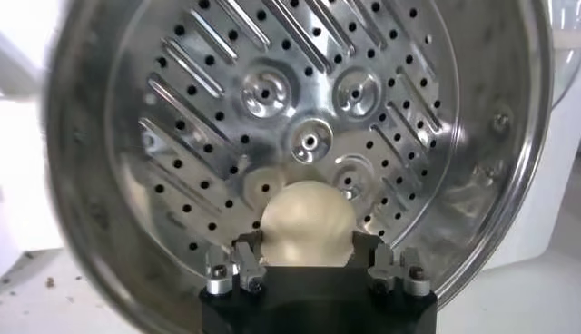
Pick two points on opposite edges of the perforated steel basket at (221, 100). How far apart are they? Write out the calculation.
Real span ≈ 29.6 cm
Edge pixels: (50, 166), (535, 166)
Span in the image = 535 - 50 = 485 px
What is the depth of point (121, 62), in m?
0.17
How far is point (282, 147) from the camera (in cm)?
22.8
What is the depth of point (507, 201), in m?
0.22
